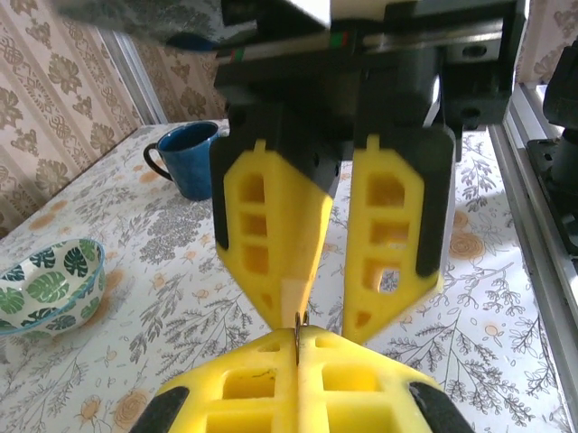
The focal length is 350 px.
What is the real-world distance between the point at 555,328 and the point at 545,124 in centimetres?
34.2

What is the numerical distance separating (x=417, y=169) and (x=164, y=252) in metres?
0.399

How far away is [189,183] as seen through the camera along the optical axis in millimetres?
491

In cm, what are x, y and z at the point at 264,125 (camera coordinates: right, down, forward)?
(-0.9, -2.9, 11.4)

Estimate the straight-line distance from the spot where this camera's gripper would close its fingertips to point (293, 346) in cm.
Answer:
1.6

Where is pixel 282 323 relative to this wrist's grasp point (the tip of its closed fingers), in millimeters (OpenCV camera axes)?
(-5, 1, 22)

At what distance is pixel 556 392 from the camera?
23.6 cm

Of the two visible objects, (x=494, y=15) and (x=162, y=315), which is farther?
(x=162, y=315)

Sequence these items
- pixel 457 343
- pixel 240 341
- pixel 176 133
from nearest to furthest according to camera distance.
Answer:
pixel 457 343
pixel 240 341
pixel 176 133

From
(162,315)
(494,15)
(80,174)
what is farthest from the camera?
(80,174)

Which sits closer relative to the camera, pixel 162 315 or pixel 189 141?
pixel 162 315

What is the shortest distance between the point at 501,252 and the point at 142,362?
13.89 inches

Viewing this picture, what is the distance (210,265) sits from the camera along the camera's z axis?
0.401 meters

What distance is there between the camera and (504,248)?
33.7 cm

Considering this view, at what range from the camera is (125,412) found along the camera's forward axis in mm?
286

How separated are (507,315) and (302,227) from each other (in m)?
0.245

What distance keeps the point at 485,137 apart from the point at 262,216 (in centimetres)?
48.3

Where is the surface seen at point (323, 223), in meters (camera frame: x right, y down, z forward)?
(0.013, 0.003, 0.147)

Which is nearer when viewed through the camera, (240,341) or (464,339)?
(464,339)

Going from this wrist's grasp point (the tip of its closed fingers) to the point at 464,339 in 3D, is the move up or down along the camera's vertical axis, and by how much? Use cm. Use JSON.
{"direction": "down", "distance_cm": 6.3}

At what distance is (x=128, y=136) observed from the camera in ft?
2.563

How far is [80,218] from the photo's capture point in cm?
54.2

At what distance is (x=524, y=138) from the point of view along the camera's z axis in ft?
1.549

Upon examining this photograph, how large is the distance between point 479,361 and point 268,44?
0.872 ft

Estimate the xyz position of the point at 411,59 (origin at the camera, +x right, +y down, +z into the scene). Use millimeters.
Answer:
(32, -42, 93)

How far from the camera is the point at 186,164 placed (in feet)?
1.534

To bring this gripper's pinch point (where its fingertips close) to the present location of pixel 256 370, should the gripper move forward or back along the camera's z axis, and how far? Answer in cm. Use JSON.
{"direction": "back", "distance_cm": 2.2}
